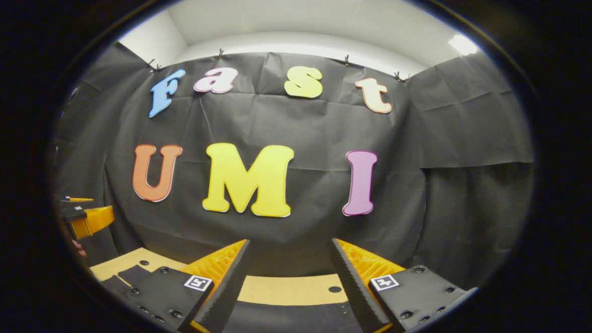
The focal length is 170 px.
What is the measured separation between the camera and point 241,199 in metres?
0.650

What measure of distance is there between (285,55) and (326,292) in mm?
1548

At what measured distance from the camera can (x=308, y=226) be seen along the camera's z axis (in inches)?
25.56

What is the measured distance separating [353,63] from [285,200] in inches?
49.90

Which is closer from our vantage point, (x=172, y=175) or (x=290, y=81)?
(x=172, y=175)

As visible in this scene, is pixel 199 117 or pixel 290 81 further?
pixel 290 81

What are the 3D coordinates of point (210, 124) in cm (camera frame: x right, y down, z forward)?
(-42.2, -24.1, 69.9)

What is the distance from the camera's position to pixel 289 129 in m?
0.763

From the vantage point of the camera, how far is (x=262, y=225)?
0.640 metres

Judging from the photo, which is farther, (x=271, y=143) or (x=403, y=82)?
(x=403, y=82)

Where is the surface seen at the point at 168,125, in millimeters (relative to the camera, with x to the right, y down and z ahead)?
(-675, -261, 642)

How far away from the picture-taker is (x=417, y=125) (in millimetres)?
831

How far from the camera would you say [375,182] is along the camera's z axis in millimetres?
731

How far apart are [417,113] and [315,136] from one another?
2.677 feet

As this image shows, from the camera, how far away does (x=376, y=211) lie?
2.328ft

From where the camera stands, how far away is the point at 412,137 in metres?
0.829

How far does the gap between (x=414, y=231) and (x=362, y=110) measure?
0.864 metres
